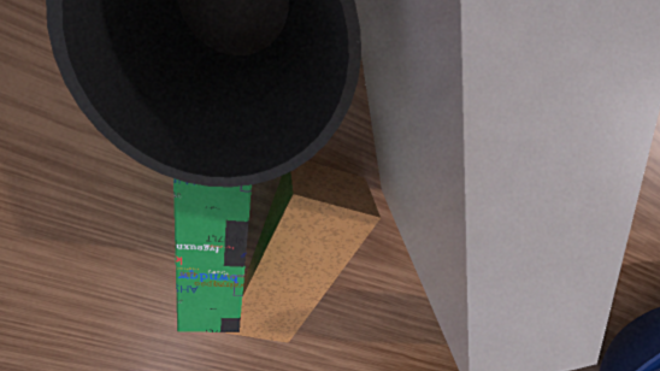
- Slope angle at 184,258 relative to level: 0 degrees
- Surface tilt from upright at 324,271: 74 degrees
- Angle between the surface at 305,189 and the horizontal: 90 degrees
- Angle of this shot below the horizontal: 60 degrees
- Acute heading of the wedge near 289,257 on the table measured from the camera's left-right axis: 69 degrees
